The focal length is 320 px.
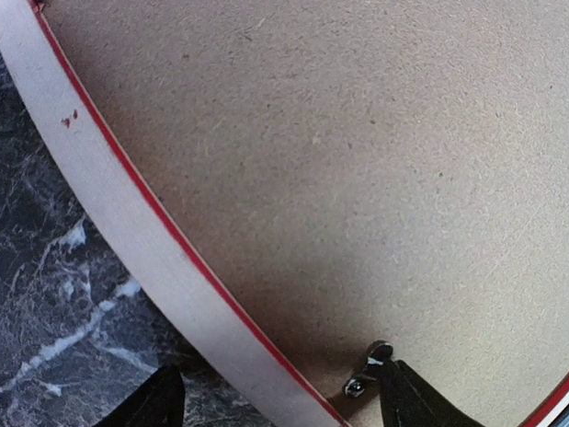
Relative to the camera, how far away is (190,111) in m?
0.078

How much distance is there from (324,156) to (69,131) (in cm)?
6.8

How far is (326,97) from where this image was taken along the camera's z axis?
0.081 m

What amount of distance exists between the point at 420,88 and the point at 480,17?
0.044 metres

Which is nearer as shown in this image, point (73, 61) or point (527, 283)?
point (73, 61)

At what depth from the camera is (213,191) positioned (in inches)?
3.23

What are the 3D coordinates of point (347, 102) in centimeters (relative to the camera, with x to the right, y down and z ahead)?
(1.7, -3.0, 8.2)

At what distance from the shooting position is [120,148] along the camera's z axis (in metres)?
0.075

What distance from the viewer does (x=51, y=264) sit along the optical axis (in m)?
0.088

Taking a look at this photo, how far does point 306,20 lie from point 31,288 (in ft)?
0.422

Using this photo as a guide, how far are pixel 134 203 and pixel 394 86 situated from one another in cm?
7.7

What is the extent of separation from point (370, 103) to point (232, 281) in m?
0.063

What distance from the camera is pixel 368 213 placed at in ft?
0.286

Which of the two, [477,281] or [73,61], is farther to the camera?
[477,281]

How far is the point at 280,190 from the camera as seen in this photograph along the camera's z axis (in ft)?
0.276

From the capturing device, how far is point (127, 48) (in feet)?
0.239

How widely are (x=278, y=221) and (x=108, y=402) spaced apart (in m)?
0.101

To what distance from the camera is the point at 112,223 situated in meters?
0.070

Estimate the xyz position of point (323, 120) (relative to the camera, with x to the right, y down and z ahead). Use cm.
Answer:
(1.0, -2.5, 8.2)

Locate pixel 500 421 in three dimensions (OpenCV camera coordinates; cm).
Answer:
(11.2, 10.7, 11.1)

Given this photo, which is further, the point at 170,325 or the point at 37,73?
the point at 170,325
